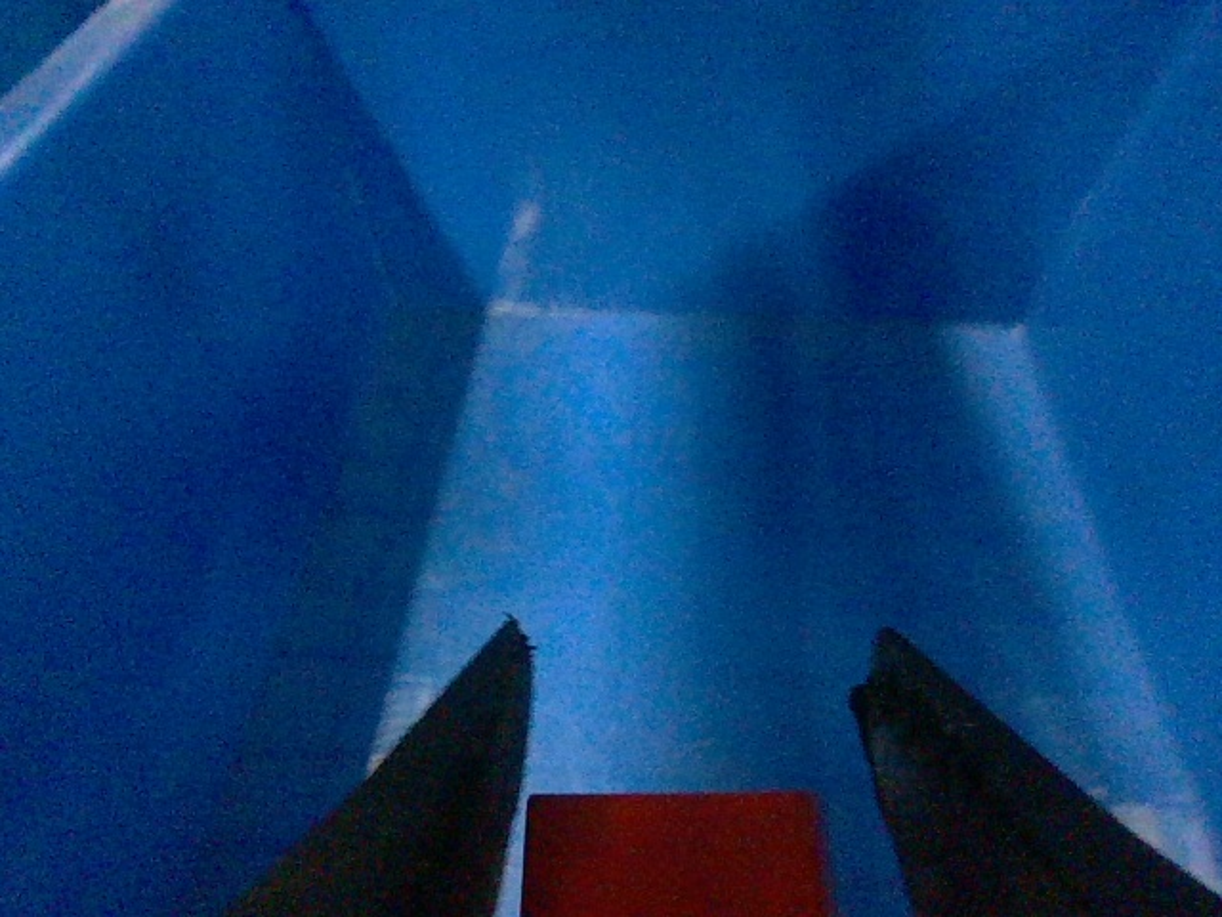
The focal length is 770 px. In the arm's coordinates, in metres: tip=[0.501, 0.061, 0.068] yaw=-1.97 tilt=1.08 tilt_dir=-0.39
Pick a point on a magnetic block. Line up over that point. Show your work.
Magnetic block: pixel (678, 853)
Spot straight below the gripper: (661, 821)
Error right in the image ≈ -0.003 m
Error up in the image ≈ -0.025 m
Image right, in the arm's axes = (cos(yaw), sin(yaw)) = (cos(-1.97), sin(-1.97)) = (-0.389, -0.921)
Image up, in the arm's axes = (-sin(yaw), cos(yaw)) = (0.921, -0.389)
Move = error right × image right + error up × image up = -0.003 × (-0.389, -0.921) + (-0.025) × (0.921, -0.389) = (-0.022, 0.012) m
New position = tip + move = (0.501, 0.061) + (-0.022, 0.012) = (0.479, 0.073) m
Length of the move = √((-0.022)² + 0.012²) = 0.025 m
Lined up already (within 0.02 m)? 0.025 ≥ 0.02, so no
